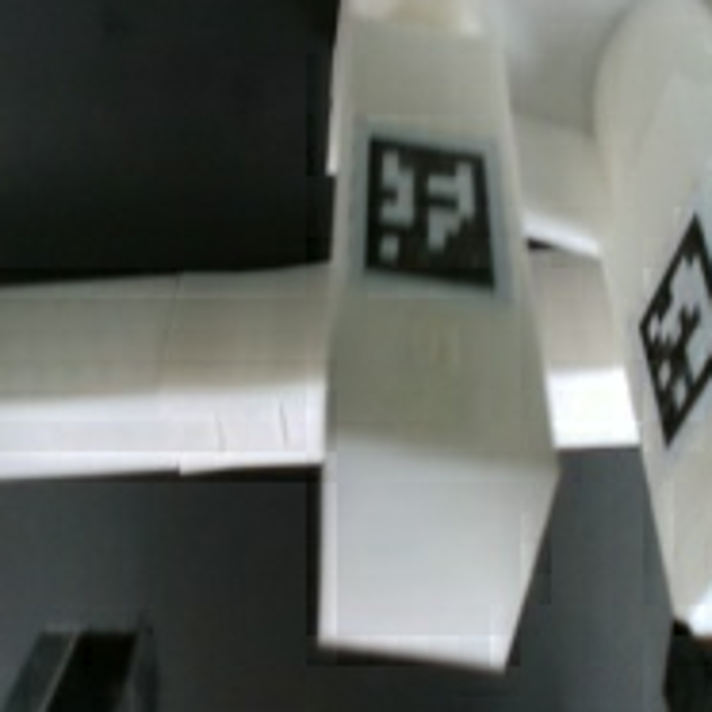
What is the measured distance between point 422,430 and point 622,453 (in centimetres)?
18.7

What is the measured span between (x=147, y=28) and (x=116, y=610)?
0.602ft

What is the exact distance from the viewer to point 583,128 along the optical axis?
0.574 ft

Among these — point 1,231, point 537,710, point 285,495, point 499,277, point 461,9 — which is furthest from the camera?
point 537,710

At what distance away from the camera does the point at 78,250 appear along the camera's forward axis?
0.202 metres

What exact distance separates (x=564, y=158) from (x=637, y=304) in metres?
0.037

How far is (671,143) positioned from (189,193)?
0.445 feet

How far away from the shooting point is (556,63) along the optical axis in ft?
0.547

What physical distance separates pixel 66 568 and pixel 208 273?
0.441 ft

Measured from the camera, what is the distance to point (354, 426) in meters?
0.081

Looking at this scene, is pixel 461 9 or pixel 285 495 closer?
pixel 461 9

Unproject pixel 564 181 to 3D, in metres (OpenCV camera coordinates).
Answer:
(0.057, -0.027, 0.164)

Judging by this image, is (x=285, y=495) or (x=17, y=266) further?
(x=285, y=495)

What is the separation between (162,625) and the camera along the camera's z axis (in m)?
0.301

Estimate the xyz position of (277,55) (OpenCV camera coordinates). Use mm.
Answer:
(-22, -47, 170)

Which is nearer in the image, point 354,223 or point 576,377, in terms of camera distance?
point 354,223

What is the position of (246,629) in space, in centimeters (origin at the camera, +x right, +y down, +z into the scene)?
(-5.4, 7.6, 30.0)

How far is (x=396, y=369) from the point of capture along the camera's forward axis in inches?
3.40

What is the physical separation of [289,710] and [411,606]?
259 millimetres

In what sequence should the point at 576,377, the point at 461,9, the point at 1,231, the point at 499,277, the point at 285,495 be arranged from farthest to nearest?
the point at 285,495 → the point at 1,231 → the point at 576,377 → the point at 461,9 → the point at 499,277

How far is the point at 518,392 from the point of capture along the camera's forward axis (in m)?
0.086

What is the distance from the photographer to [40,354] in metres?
0.193

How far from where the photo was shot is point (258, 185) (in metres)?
0.189
